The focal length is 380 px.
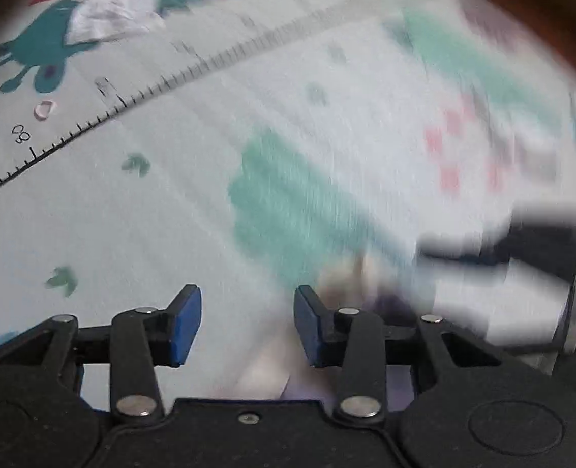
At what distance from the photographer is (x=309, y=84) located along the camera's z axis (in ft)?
1.228

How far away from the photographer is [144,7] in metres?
0.412

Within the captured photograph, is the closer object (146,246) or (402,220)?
(146,246)

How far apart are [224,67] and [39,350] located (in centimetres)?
35.8

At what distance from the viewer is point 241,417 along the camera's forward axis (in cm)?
6.2

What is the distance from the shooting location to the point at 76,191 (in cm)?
27.2

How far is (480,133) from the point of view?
15.27 inches

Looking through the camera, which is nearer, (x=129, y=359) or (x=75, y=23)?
(x=129, y=359)

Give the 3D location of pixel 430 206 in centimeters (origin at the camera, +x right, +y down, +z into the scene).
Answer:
(12.8, -2.3, 32.2)

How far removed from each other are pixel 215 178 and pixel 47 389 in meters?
0.254

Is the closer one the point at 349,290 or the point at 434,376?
the point at 434,376

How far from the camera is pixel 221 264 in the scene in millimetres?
266

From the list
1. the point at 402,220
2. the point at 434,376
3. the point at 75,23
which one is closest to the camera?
the point at 434,376

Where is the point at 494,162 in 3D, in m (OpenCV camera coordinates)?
(0.229, -0.074, 0.368)

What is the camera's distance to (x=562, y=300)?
11.75 inches

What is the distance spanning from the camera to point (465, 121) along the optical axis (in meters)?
0.392

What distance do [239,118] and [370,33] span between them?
255 millimetres

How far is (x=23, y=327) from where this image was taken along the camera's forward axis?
0.214 m

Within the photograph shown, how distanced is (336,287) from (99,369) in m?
0.160

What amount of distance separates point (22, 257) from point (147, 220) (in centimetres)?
10.5

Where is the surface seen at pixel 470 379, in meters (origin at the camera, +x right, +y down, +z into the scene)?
(0.037, 0.030, 0.066)

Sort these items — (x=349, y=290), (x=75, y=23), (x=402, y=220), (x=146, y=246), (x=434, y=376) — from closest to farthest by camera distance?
(x=434, y=376) < (x=349, y=290) < (x=146, y=246) < (x=402, y=220) < (x=75, y=23)

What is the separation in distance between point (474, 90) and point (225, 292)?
0.406 m
